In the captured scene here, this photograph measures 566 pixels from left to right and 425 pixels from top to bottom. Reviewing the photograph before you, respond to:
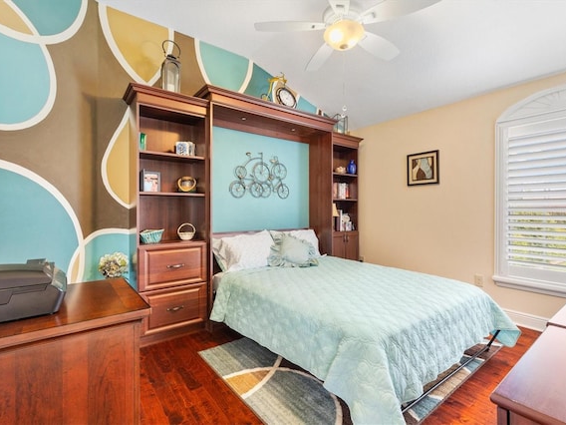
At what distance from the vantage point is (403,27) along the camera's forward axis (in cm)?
253

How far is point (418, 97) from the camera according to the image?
3346 mm

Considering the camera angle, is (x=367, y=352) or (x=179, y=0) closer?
(x=367, y=352)

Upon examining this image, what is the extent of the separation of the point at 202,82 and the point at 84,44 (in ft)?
3.45

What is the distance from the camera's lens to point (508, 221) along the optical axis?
2858 millimetres

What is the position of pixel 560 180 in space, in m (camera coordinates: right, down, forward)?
(2.59, -0.30, 2.52)

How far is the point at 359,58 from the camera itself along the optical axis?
3.04 metres

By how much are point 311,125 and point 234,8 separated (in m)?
1.43

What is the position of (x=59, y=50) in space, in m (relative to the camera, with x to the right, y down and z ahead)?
(-1.87, -1.35, 2.44)

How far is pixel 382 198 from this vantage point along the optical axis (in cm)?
403

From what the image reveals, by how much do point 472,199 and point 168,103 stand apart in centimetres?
333

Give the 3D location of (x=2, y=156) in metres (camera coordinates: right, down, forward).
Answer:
(-2.12, -0.43, 2.23)

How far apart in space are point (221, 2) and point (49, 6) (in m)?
1.39

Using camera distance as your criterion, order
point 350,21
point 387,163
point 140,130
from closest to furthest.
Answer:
point 350,21
point 140,130
point 387,163

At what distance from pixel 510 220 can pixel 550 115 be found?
1.06m

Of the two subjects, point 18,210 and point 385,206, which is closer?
point 18,210

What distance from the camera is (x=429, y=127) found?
3.47m

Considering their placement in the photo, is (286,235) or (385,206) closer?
(286,235)

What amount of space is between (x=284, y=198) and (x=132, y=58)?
7.25 ft

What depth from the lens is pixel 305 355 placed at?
170 cm

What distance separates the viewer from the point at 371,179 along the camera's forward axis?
419cm

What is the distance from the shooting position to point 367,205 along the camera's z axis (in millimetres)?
4259

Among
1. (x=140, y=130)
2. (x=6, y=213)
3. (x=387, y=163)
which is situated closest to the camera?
(x=6, y=213)
